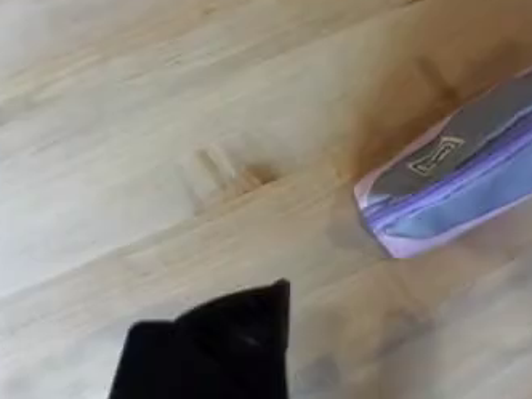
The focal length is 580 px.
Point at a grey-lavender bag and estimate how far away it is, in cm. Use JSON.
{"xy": [518, 137], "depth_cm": 38.2}
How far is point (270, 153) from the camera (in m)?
0.448
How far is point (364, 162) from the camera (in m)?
0.456
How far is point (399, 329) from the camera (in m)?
0.447
